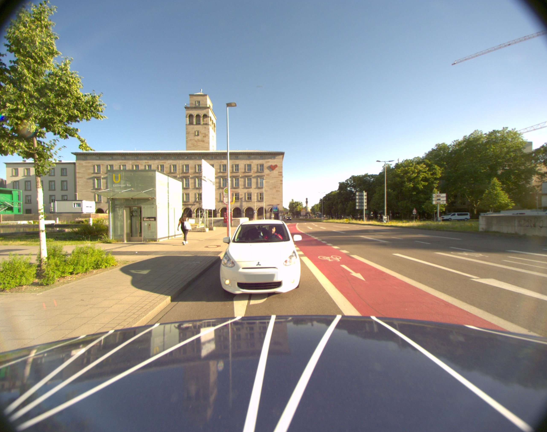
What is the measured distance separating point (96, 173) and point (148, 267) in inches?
2709

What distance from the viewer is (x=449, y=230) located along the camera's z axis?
47.7 feet

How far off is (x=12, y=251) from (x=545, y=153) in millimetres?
90659

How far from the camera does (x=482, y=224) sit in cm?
1234

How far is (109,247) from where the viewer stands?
10.1m

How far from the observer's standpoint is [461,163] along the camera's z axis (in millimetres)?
56722

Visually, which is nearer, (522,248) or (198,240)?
(522,248)

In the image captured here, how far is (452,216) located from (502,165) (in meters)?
38.7

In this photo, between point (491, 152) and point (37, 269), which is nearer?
point (37, 269)

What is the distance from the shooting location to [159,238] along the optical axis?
37.9 feet

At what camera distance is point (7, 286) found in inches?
153

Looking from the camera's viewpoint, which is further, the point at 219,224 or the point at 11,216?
the point at 11,216

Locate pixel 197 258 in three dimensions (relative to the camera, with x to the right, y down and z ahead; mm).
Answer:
(-2924, 1632, 7426)

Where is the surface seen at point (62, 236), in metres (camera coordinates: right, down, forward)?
(-15.18, 1.45, 13.92)

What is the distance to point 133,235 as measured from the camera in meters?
12.1

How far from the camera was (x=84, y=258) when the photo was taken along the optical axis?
5.58 m

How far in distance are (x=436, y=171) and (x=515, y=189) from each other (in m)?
20.8

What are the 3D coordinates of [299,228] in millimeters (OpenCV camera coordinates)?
(3292, 1598, 24827)

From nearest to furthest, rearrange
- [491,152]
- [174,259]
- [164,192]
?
[174,259], [164,192], [491,152]

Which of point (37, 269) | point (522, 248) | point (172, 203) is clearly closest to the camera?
point (37, 269)

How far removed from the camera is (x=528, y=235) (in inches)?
398

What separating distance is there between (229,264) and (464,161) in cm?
7701

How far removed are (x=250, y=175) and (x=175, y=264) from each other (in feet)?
168
